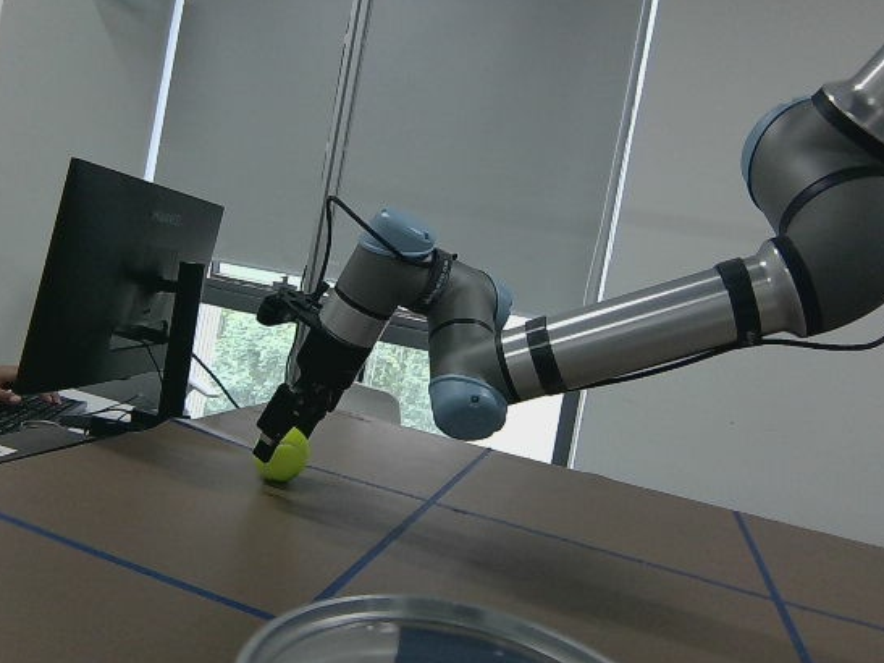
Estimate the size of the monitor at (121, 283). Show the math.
Real size ≈ 31.3 cm
Opposite edges: (101, 384), (143, 182)
Apparent size = sqrt((143 - 101)^2 + (384 - 182)^2) = 206 px
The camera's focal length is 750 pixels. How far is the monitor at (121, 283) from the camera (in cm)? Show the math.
Depth = focal length * real size / apparent size = 750 * 31.3 / 206 = 114.0 cm
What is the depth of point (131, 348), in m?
1.202
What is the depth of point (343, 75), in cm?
141.6
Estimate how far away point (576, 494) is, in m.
1.107
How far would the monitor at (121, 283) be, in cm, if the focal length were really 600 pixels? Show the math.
Depth = focal length * real size / apparent size = 600 * 31.3 / 206 = 91.2 cm
